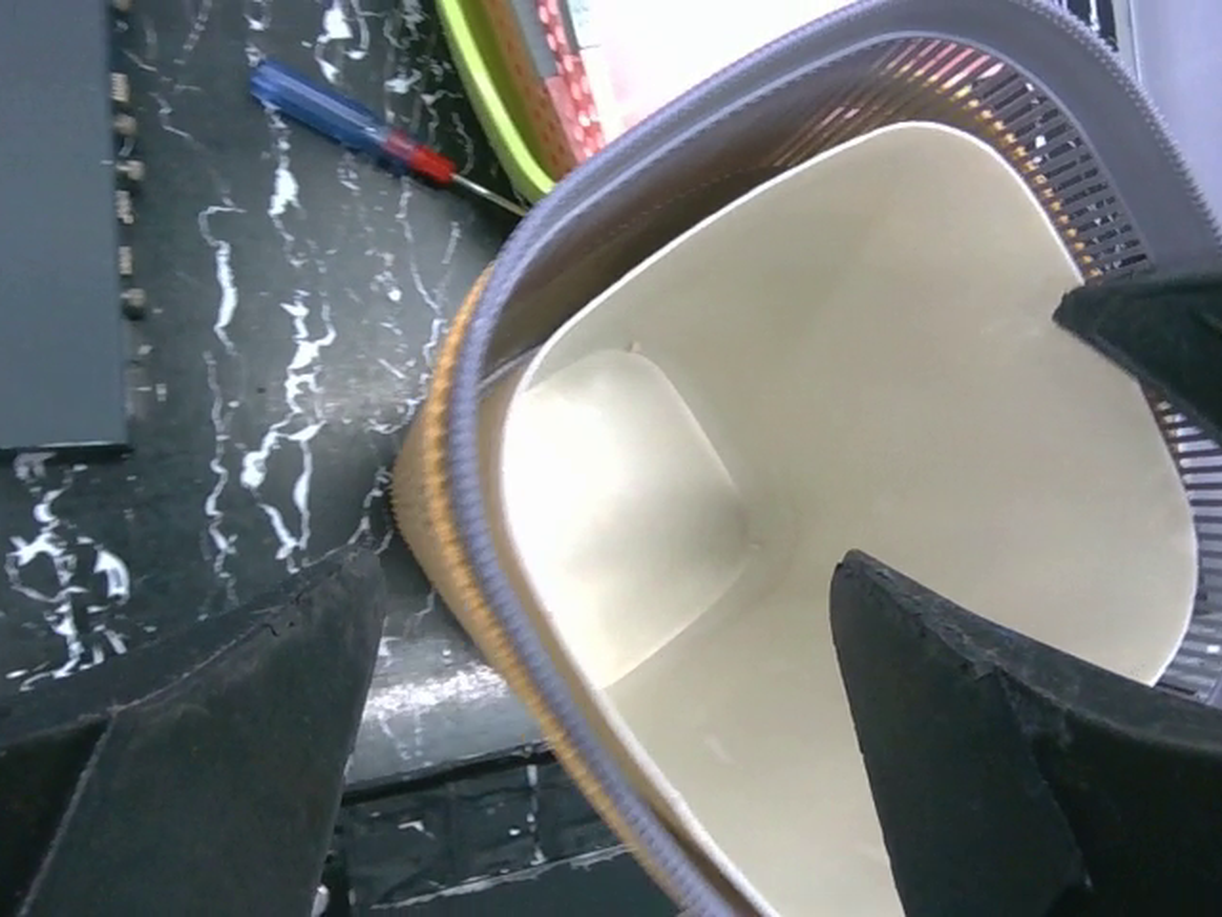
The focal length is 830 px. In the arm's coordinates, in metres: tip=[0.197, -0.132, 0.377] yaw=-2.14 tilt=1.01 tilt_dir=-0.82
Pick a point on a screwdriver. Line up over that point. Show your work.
Screwdriver: pixel (302, 100)
Where the gripper would land: (382, 543)
Gap right in the picture ≈ -0.053 m
Gap up in the picture ≈ 0.252 m
Picture right, in the arm's axes = (cos(yaw), sin(yaw)) = (cos(-2.14), sin(-2.14)) = (-0.539, -0.842)
Picture up, in the arm's axes = (-sin(yaw), cos(yaw)) = (0.842, -0.539)
Move = gap right × picture right + gap up × picture up = -0.053 × (-0.539, -0.842) + 0.252 × (0.842, -0.539) = (0.241, -0.091) m
Target = tip + move = (0.197, -0.132) + (0.241, -0.091) = (0.438, -0.223) m
Distance to move = √(0.241² + (-0.091)²) = 0.258 m
Lined up before moving (within 0.02 m)? 0.258 ≥ 0.02, so no
